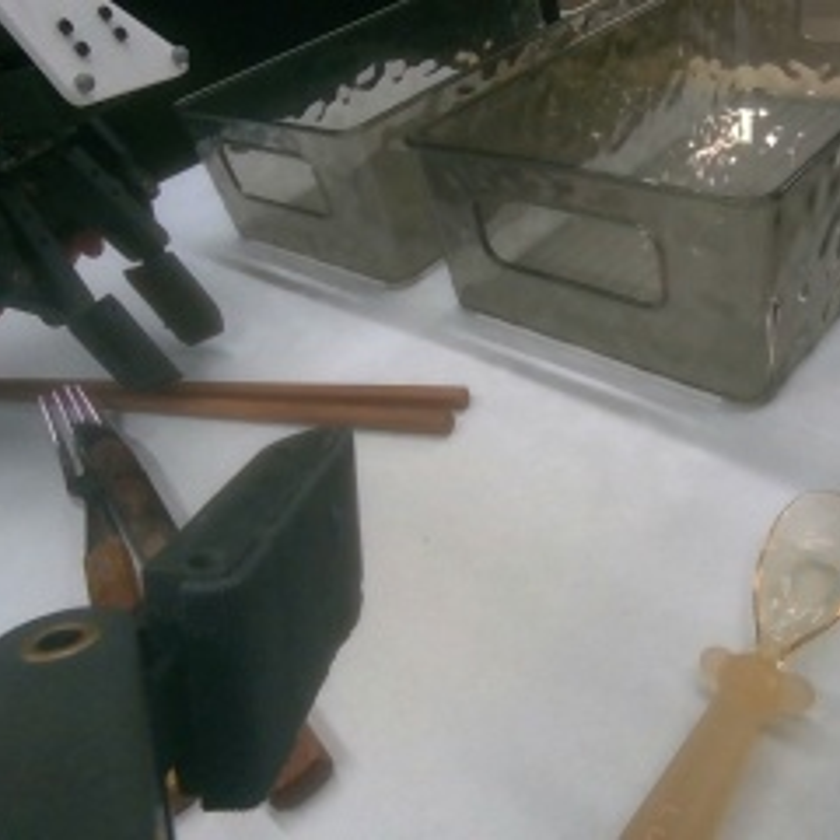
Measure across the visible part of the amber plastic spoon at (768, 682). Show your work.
Actual size ≈ 2.7 cm
Opposite edges: (704, 654), (809, 701)
Apparent size = √((809 − 704)² + (701 − 654)²) = 115 px
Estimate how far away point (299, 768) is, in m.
0.180
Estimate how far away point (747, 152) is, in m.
0.400
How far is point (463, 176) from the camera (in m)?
0.279
